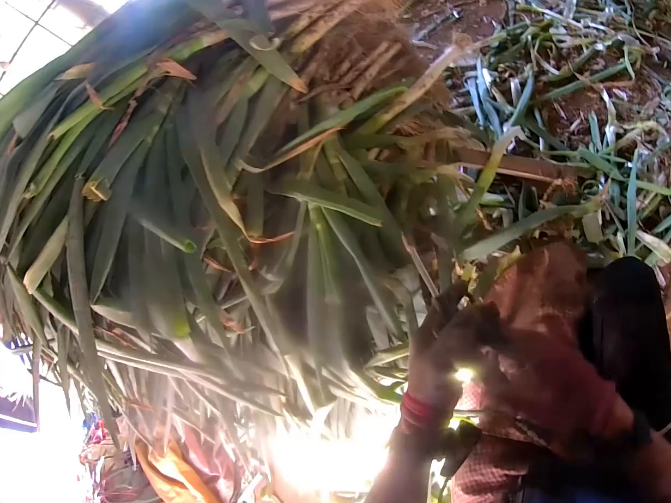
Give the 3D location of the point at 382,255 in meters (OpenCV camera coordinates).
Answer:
(0.074, 0.006, 0.526)

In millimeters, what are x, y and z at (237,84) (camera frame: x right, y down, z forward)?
(-162, -262, 467)

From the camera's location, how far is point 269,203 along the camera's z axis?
0.517 meters

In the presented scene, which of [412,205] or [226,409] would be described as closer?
[226,409]

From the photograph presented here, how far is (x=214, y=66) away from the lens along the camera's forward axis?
49.6 centimetres

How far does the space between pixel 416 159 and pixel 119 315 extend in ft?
1.971

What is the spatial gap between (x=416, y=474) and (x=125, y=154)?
1.703 ft

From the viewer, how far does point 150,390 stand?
19.63 inches

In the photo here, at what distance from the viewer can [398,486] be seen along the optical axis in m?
0.307

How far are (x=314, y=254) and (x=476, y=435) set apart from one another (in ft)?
1.093

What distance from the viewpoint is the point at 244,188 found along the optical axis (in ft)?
1.724

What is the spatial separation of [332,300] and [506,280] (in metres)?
0.316

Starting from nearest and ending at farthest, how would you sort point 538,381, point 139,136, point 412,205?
point 538,381 → point 139,136 → point 412,205

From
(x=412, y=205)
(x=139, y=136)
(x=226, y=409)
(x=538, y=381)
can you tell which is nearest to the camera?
(x=538, y=381)

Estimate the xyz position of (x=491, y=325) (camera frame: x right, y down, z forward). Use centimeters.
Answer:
(16.9, 8.2, 33.0)

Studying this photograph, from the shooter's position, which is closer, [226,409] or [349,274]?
[349,274]

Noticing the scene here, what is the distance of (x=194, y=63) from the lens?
0.491 m

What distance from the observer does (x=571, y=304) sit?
1.368ft

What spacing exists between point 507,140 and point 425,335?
0.535m

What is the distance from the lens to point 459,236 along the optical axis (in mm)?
641

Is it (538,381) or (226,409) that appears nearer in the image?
(538,381)

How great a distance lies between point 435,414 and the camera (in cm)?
30.0

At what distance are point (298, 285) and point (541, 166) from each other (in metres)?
0.530
